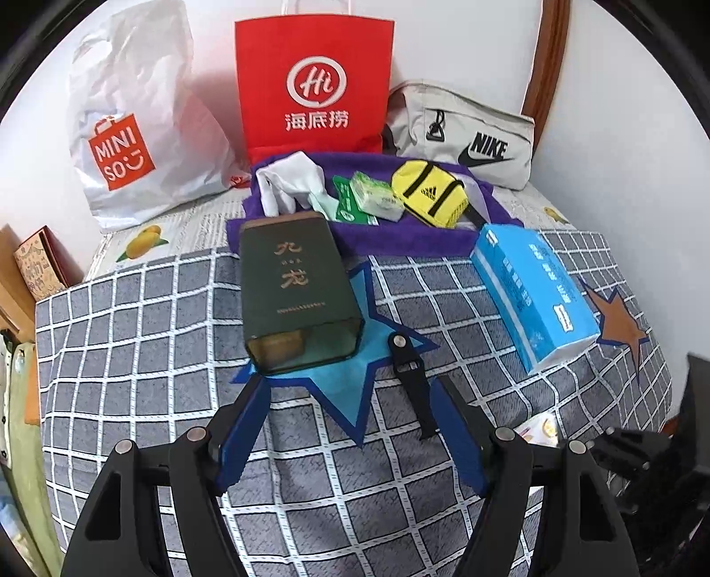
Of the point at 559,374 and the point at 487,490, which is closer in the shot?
the point at 487,490

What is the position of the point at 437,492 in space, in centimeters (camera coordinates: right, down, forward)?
(6.3, 13.1, 15.6)

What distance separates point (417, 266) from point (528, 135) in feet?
1.55

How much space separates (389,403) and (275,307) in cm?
11.1

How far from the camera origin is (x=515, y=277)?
0.23m

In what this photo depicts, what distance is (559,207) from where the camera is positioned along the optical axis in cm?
55.4

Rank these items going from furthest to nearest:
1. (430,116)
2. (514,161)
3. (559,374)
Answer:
(514,161), (430,116), (559,374)

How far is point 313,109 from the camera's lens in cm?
32.7

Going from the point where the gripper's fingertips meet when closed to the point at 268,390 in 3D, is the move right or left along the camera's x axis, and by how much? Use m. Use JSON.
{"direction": "left", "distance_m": 0.035}

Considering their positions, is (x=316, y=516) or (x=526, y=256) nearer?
(x=316, y=516)

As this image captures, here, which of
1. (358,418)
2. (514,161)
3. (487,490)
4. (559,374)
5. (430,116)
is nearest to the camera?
(487,490)

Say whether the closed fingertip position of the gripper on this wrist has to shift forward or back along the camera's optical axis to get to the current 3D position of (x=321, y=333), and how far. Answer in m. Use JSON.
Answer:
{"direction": "forward", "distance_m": 0.046}

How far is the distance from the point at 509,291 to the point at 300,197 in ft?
0.82

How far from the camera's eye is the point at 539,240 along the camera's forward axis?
25.3 cm

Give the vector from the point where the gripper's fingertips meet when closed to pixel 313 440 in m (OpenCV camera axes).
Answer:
(-0.026, 0.060, 0.048)

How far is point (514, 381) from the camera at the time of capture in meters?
0.21

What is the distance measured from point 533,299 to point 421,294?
111 millimetres

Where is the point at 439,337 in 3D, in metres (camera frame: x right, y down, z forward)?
(0.081, 0.027, 0.239)

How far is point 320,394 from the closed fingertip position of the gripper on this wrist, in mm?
81

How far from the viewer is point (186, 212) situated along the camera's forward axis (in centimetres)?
33.0

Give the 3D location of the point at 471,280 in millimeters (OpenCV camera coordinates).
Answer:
(138, -32, 287)

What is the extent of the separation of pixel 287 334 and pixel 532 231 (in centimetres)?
29.6

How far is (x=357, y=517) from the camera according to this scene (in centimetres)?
14.5

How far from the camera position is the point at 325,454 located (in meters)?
0.17

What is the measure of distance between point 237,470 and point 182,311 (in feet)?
0.66

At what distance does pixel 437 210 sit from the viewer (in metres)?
0.31

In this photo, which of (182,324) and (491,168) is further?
(491,168)
